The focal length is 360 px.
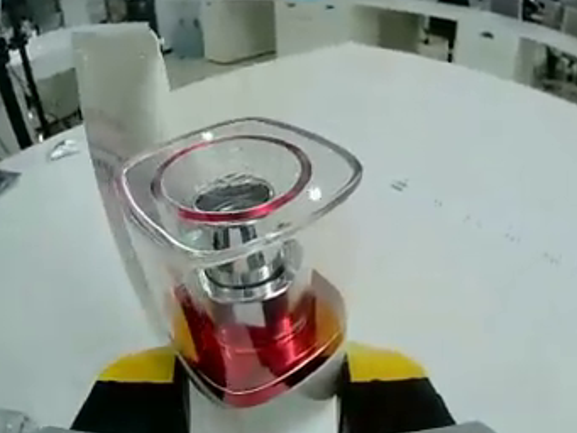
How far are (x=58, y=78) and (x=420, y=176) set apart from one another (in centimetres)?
216.0

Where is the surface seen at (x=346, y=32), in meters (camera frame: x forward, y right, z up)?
(2.276, 0.426, 1.286)

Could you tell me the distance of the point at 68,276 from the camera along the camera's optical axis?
0.831 ft

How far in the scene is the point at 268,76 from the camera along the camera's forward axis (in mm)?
650

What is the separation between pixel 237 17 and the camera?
3.244m

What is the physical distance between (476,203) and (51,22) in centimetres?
603.3

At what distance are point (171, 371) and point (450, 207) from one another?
0.293 metres

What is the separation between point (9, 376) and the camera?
0.173m

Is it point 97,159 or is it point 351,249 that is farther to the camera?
point 351,249

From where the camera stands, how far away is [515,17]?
2.775 meters

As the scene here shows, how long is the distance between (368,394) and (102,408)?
2.58 inches

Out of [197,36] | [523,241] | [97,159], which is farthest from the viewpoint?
[197,36]

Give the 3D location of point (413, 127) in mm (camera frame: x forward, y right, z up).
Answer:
(451, 170, 117)

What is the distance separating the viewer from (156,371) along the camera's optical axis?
8.8 centimetres

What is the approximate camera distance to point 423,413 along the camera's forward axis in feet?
0.237

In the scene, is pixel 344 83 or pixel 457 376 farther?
pixel 344 83

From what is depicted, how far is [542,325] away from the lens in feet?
0.657

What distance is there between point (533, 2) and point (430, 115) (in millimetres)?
4087

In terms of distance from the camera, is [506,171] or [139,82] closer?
[139,82]

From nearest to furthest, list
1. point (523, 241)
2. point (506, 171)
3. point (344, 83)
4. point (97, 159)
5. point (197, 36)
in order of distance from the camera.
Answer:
point (97, 159), point (523, 241), point (506, 171), point (344, 83), point (197, 36)

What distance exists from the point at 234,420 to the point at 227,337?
0.117 metres

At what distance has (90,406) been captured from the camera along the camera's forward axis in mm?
69

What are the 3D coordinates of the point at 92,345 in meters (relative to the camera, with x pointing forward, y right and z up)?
(0.204, -0.130, -0.090)
